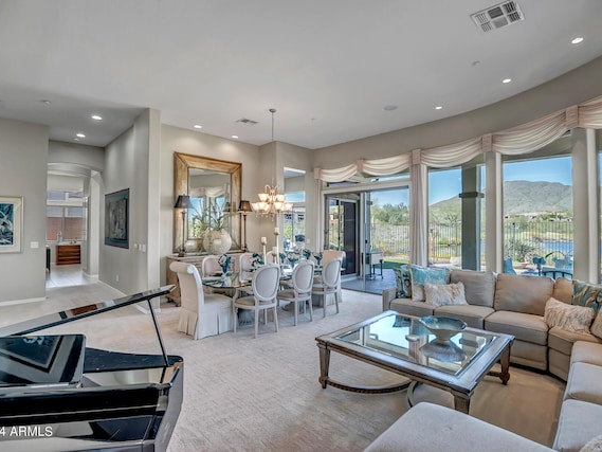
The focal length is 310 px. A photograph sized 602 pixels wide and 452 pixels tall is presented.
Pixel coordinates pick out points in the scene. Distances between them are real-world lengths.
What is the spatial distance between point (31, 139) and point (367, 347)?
7328 mm

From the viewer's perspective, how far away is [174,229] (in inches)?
245

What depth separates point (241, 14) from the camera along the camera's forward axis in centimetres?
290

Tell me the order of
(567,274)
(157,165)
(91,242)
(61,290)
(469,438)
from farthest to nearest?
(91,242) > (61,290) > (157,165) > (567,274) > (469,438)

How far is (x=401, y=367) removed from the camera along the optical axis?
2.18 m

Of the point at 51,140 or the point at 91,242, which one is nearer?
the point at 51,140

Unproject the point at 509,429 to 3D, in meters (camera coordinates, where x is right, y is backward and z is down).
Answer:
(1.53, -2.18, 1.49)

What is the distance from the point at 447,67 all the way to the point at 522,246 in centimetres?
302

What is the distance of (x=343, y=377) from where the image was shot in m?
2.96

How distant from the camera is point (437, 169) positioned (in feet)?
19.2

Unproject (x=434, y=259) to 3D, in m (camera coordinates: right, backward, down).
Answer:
(2.58, -5.80, 0.65)

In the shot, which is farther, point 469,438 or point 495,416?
point 495,416

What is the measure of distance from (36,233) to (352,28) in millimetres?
6849

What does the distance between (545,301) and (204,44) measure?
4.77 metres

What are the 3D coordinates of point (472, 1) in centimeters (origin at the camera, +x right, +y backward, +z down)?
(153, -267, -200)

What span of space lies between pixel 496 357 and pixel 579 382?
49 cm

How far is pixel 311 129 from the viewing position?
249 inches

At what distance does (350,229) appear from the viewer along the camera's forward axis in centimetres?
780

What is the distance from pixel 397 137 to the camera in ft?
20.8

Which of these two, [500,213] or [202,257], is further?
[202,257]

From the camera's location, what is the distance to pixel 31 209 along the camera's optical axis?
244 inches

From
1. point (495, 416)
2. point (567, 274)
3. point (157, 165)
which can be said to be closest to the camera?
point (495, 416)

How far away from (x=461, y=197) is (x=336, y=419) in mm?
4611
